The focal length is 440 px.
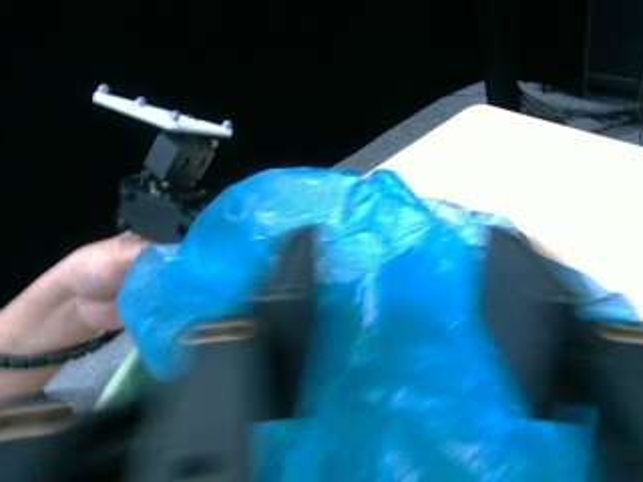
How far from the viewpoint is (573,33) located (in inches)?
51.83

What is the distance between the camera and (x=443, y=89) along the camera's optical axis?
1.479 m

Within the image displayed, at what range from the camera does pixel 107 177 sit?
3.468 ft

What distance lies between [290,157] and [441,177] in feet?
2.549

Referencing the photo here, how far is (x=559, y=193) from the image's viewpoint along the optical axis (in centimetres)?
47.4

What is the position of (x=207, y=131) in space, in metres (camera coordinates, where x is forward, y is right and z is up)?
(0.334, -0.084, 0.082)

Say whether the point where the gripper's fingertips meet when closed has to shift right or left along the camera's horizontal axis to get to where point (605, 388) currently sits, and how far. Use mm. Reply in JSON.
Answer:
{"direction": "right", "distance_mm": 22}

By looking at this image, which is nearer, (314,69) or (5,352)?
(5,352)

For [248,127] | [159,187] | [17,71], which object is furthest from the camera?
[248,127]

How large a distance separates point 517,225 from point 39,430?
47.9cm

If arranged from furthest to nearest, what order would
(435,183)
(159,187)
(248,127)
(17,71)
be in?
(248,127) → (17,71) → (435,183) → (159,187)

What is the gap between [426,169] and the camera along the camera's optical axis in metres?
0.596

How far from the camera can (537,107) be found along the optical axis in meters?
1.569

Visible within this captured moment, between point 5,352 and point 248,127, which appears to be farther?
point 248,127

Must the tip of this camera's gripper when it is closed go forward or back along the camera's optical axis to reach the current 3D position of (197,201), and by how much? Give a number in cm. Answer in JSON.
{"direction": "forward", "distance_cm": 21.2}

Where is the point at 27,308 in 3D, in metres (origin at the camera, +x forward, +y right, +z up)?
(0.353, -0.225, -0.052)

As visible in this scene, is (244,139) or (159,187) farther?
(244,139)

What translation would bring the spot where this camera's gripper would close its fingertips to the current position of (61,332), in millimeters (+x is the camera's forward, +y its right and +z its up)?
(247, -221, -65)

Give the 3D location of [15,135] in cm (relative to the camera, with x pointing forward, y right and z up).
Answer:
(94.1, -62.3, 21.6)

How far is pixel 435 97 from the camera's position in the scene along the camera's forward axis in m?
1.479

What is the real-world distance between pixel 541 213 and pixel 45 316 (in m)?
0.475

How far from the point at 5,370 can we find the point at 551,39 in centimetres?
162.4

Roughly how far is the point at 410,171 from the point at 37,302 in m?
0.452

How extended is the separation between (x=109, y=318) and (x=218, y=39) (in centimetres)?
87.5

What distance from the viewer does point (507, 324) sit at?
0.080m

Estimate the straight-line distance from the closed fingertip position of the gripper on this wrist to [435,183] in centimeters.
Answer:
48.2

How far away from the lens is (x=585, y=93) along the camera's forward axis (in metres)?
1.423
